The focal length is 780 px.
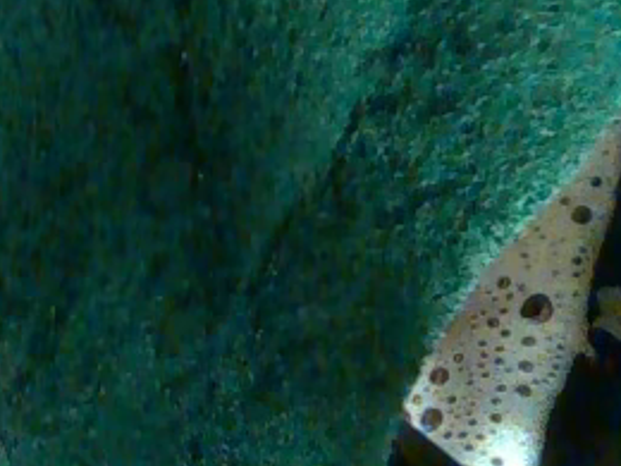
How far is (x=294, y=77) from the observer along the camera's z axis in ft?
0.268

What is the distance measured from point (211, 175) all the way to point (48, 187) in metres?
0.018

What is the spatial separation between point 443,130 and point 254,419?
3.6cm

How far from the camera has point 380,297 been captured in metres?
0.086

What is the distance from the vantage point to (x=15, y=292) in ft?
0.261

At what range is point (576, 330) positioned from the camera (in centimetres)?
11.8

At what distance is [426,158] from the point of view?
0.084 meters

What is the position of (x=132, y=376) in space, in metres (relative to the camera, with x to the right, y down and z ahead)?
(-0.019, 0.015, 0.083)

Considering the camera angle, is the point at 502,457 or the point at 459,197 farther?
the point at 502,457

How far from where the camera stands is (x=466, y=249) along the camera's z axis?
0.087m

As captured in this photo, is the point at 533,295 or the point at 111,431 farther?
the point at 533,295

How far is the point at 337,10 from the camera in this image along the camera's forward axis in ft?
0.263

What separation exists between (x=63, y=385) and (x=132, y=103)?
0.102 feet

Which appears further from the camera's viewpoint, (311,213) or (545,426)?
(545,426)

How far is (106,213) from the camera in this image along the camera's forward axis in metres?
0.082

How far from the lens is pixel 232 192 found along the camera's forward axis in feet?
0.278

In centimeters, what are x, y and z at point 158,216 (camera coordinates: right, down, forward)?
(-1.7, -0.2, 8.4)

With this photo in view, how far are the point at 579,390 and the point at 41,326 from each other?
78 millimetres

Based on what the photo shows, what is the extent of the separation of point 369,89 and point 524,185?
19 mm

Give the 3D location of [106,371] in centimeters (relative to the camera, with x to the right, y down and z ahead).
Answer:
(-2.2, 1.5, 8.2)
